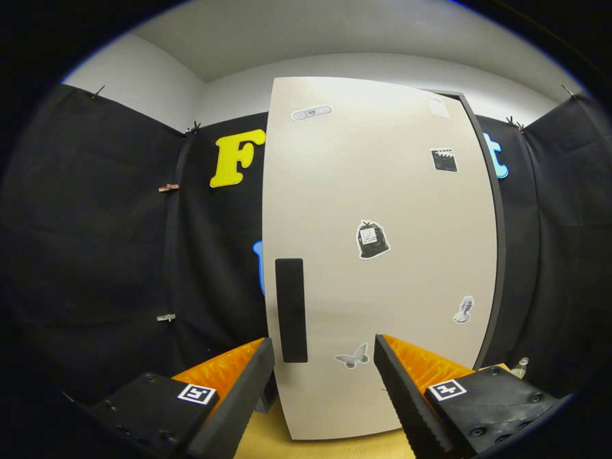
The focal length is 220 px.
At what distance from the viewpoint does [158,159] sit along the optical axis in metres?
0.853

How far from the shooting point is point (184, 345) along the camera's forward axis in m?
0.786

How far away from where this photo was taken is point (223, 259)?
84.1 cm

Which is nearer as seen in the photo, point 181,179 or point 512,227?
point 512,227

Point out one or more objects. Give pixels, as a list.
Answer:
- matt black handle strip [291, 310]
- shoe cabinet door [386, 263]
- tabletop [303, 458]
- booth wall [98, 230]

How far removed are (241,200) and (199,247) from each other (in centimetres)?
28.3

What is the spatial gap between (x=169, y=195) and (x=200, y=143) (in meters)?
0.333

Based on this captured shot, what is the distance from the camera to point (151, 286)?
29.89 inches

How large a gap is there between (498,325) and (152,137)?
1.891 meters

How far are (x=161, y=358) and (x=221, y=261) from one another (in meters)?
0.622

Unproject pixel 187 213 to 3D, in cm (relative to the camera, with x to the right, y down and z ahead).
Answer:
(-52.7, -9.1, 89.4)

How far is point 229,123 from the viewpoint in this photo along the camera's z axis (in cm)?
95.3

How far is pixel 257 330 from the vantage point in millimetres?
767

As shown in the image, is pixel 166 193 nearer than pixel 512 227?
No

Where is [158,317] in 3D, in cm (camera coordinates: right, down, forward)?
(-65.3, 41.7, 74.5)

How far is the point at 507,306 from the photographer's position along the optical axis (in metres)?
0.627

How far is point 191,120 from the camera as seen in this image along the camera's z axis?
3.693 feet
